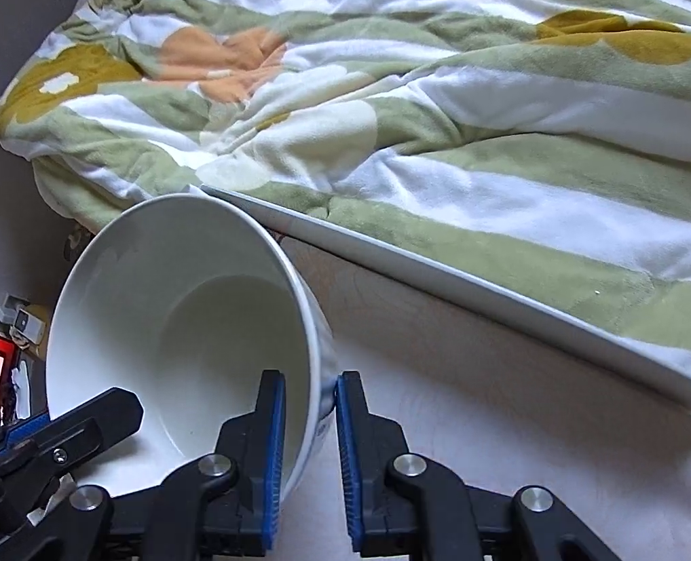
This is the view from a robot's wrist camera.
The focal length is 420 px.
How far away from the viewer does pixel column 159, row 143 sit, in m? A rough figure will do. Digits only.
0.53
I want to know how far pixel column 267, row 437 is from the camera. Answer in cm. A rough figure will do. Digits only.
9
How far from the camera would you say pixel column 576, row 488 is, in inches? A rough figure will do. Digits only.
5
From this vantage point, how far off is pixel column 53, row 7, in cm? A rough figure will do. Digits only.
67
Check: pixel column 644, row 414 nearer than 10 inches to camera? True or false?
true
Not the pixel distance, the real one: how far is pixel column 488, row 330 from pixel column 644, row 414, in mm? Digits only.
82
